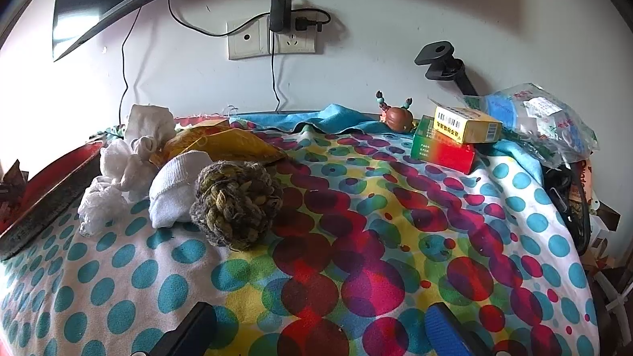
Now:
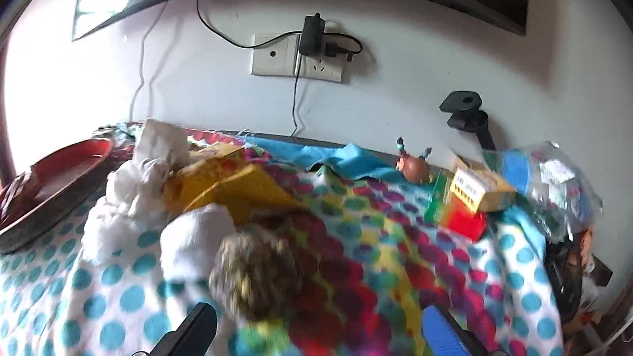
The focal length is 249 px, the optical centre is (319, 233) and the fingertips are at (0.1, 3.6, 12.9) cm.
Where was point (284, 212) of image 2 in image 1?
[268, 162]
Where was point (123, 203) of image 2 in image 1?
[115, 176]
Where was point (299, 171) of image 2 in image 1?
[283, 133]
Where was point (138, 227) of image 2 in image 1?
[131, 198]
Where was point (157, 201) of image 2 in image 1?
[147, 170]
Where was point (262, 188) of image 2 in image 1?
[244, 140]
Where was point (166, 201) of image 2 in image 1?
[155, 169]
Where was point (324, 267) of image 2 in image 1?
[310, 200]
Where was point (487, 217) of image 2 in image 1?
[475, 149]
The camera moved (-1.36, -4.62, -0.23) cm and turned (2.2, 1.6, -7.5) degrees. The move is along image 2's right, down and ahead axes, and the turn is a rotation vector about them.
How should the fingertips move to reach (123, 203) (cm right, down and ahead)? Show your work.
Match in image 1: (115, 176)
Lens distortion: too large to triangulate
Depth by eye ~ 17.0 cm
Right of the camera ~ -17.5 cm
Down from the camera ~ -2.7 cm
From the fingertips = (right, down, depth) - fingertips = (-17.5, -2.7, 17.0) - (0.1, 3.6, 12.9) = (-17.6, -6.3, 4.1) cm
Between the fingers? no
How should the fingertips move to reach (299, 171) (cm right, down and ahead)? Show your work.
Match in image 1: (283, 133)
Lens distortion: too large to triangulate
Depth by eye ~ 32.4 cm
Right of the camera ~ -2.8 cm
Down from the camera ~ -8.3 cm
From the fingertips = (right, down, depth) - fingertips = (-2.8, -8.3, 32.4) - (0.1, 3.6, 12.9) = (-2.9, -11.9, 19.5) cm
Between the fingers? no
